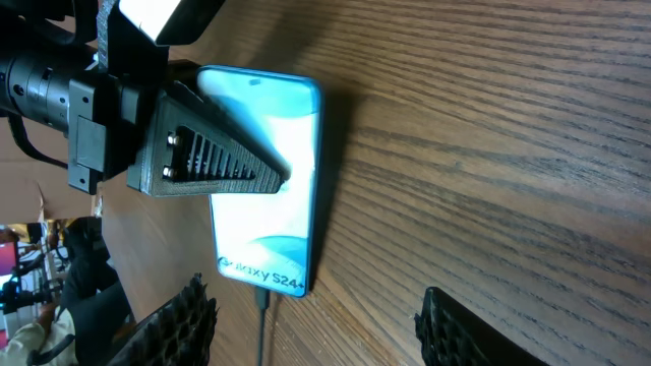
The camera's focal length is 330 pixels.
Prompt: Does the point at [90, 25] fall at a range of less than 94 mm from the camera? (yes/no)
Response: No.

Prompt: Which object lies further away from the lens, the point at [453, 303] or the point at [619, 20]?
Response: The point at [619, 20].

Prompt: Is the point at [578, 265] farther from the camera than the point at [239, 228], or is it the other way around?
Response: The point at [239, 228].

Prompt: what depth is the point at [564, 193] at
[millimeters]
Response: Approx. 128 mm.

